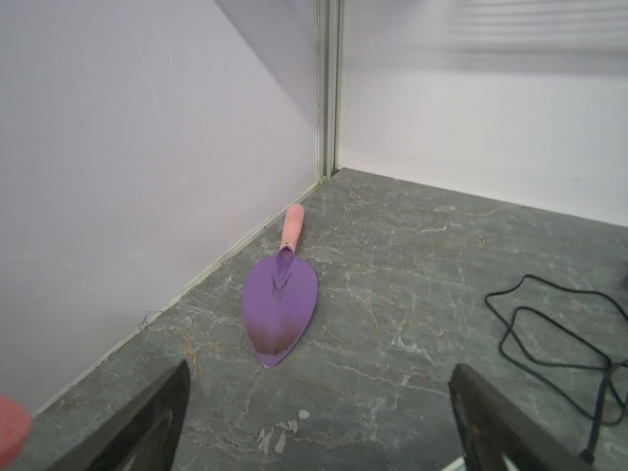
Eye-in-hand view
Identify whether the black power lead located at (610, 367) is left or right of the gripper in the image.
Answer: right
what depth is the black power lead located at (610, 367) at
In centimeters, please.
Answer: 20.6
